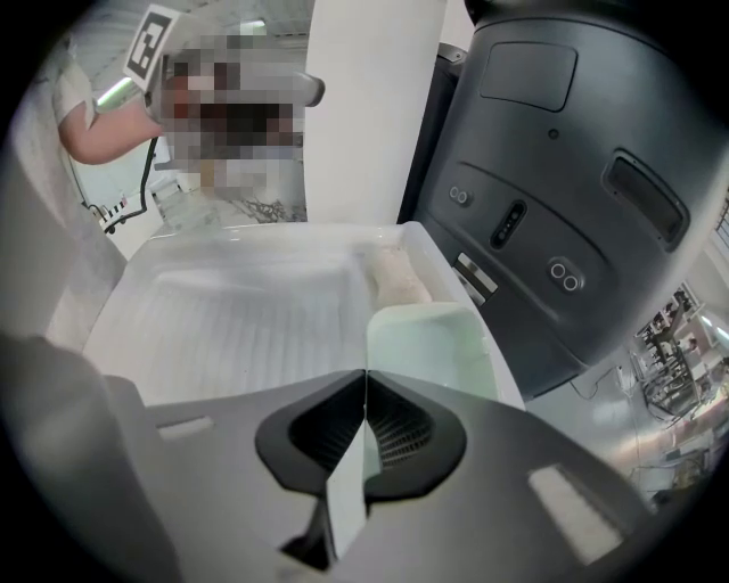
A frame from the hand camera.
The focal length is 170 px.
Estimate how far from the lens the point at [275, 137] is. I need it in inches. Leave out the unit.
16.9
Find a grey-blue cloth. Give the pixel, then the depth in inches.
no grey-blue cloth in view
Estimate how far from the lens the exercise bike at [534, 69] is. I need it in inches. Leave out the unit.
no exercise bike visible
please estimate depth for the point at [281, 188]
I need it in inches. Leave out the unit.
22.5
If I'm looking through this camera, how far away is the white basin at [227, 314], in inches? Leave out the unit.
7.2
